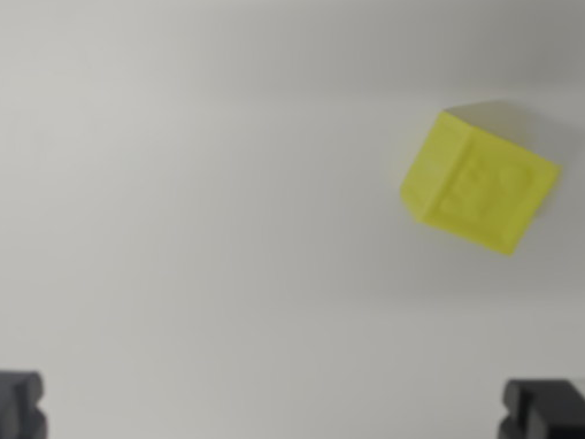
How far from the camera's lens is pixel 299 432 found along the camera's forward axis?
407 mm

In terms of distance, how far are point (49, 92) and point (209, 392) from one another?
217 mm

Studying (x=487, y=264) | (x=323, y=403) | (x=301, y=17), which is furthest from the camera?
(x=323, y=403)

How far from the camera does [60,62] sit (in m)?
0.327

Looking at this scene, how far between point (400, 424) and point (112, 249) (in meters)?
0.231

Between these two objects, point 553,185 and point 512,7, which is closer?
point 512,7

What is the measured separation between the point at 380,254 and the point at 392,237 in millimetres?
13

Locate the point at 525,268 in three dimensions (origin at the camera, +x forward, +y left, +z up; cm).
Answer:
(37.3, -14.7, -3.1)

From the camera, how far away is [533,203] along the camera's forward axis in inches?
11.86

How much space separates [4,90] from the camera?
0.330 meters

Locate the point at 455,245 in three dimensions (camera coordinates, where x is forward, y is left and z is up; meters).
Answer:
(0.367, -0.102, -0.016)

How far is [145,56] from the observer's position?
328mm

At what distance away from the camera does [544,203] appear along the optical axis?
0.360 m

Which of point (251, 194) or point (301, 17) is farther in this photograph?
point (251, 194)

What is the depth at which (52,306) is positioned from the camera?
371mm

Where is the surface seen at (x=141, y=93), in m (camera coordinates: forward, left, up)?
(0.334, 0.086, 0.072)

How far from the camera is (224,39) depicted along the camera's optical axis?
32.6 cm

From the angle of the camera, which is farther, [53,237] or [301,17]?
[53,237]

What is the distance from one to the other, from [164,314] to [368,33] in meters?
0.212

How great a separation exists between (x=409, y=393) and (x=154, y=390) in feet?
0.573

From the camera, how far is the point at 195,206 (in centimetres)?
35.5

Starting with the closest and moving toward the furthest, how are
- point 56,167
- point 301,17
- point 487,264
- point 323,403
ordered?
point 301,17, point 56,167, point 487,264, point 323,403

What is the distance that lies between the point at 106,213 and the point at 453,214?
0.203 metres
